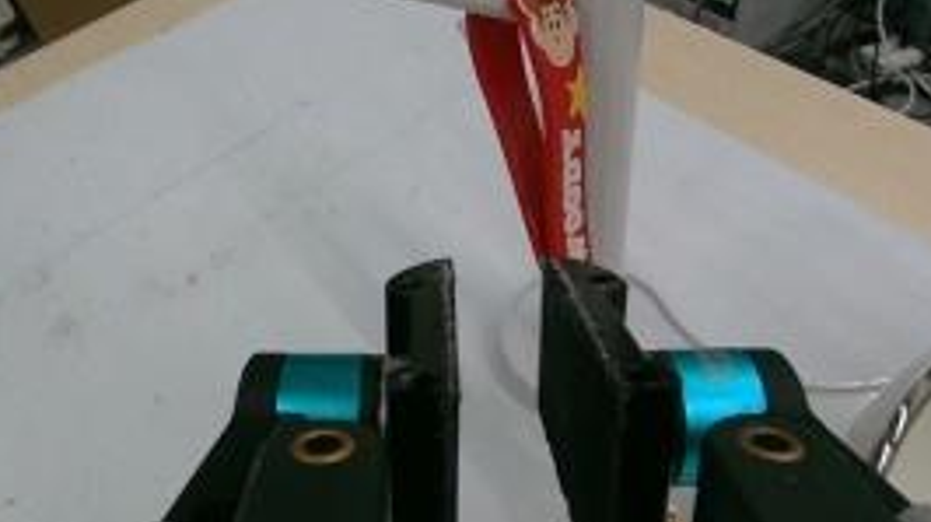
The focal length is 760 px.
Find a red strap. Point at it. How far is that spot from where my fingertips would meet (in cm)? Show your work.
Where the fingertips would meet: pixel (479, 341), depth ≈ 11.2 cm
Red strap: pixel (540, 148), depth ≈ 16.1 cm
Ahead = object depth − fingertip depth = 16.1 − 11.2 = 4.9 cm
Right of the fingertips ≈ 1.7 cm
Down from the fingertips ≈ -3.8 cm
Straight-line distance = √(ahead² + right² + down²) = √(4.9² + 1.7² + (-3.8)²) = 6.4 cm
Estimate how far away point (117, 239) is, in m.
0.338
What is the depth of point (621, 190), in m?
0.195
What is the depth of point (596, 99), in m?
0.171
